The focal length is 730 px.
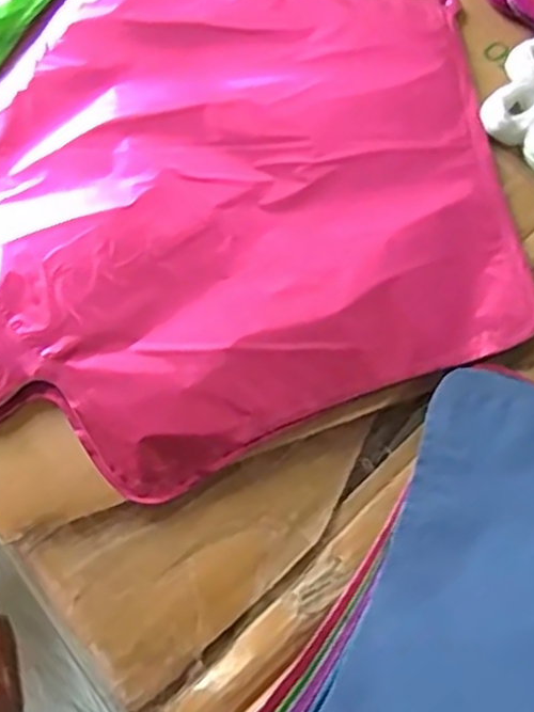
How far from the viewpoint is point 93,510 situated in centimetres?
25.3

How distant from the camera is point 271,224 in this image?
287 mm

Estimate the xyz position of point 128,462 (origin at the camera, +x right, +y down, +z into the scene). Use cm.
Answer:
(-4.8, 3.6, 25.4)

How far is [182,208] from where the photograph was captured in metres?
0.283

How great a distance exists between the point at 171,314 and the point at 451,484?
11.1 cm

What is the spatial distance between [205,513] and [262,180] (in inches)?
5.11

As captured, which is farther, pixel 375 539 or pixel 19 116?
pixel 19 116

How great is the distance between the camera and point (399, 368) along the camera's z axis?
27.3cm

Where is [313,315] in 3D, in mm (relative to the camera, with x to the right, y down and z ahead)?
(16, -16, 273)

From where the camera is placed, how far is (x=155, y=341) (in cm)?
26.3

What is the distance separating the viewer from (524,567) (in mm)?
259

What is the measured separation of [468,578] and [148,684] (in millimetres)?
107

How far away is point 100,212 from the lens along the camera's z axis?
0.280 meters

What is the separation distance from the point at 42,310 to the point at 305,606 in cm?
13.5

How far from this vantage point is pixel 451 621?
0.251m

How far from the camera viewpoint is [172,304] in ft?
0.882

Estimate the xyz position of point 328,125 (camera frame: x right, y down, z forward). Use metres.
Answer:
(0.025, -0.096, 0.301)

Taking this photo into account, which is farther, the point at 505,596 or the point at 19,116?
the point at 19,116

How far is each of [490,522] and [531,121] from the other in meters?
0.160

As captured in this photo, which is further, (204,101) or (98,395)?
(204,101)

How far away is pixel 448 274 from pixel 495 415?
5.3 centimetres
